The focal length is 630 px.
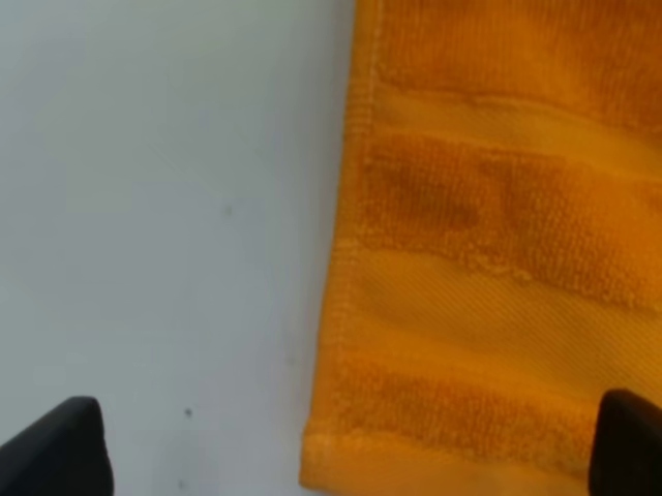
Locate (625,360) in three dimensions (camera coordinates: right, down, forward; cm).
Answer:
(7.5, 2.8, 16.3)

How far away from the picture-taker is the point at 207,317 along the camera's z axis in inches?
6.68

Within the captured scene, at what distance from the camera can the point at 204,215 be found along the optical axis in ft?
0.533

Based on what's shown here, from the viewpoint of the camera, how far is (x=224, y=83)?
6.05 inches

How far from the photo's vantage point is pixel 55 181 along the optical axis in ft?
0.532

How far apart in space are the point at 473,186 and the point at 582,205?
27mm

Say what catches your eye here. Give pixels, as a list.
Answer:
- woven band [486,311]

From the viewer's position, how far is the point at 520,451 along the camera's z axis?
0.551 feet

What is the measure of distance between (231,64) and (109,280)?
0.065m

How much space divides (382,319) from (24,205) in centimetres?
9.7

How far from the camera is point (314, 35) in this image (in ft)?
0.491

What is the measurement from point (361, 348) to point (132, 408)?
2.66 inches

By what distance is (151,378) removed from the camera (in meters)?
0.176

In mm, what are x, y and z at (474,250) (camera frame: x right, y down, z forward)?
(36, 0, 160)

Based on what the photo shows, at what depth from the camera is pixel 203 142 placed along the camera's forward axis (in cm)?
15.8
